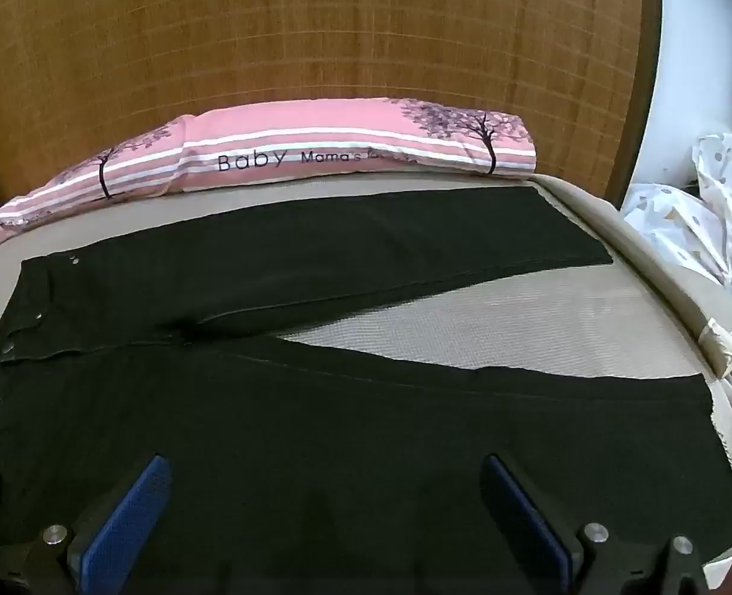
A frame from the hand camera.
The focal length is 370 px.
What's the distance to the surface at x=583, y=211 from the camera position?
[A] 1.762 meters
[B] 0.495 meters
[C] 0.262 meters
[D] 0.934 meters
B
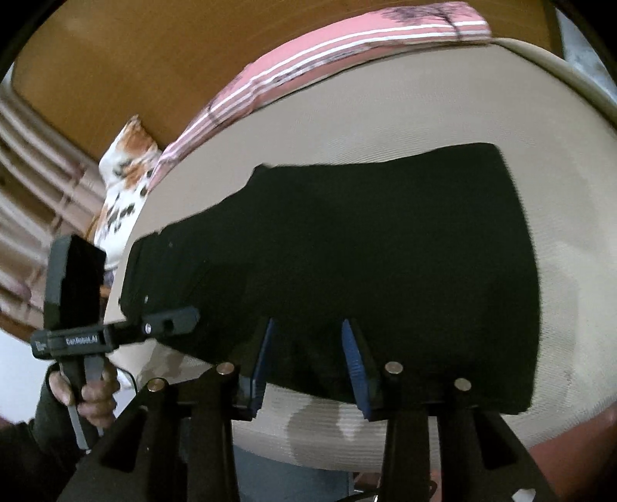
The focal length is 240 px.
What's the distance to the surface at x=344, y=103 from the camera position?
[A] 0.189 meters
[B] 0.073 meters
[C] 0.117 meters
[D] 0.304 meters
D
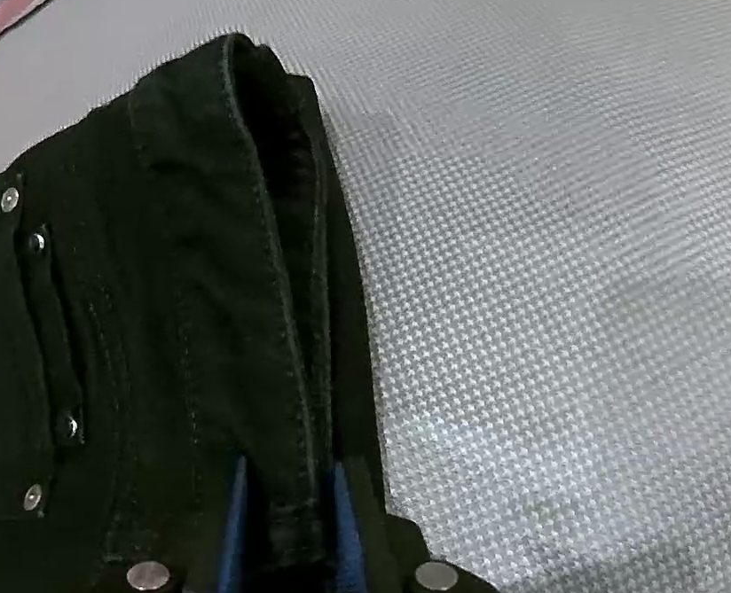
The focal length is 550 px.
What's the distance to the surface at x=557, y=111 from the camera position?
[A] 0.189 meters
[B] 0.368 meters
A
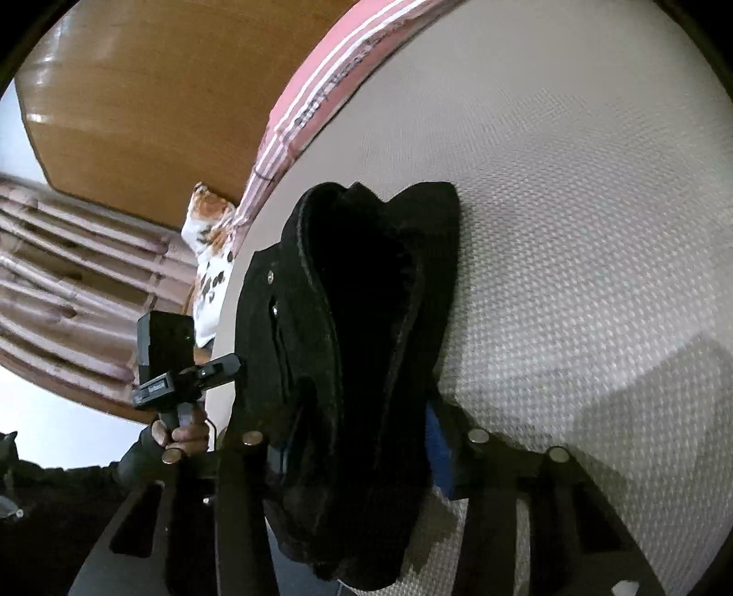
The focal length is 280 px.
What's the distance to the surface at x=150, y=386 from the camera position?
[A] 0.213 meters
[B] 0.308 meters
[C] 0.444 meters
A
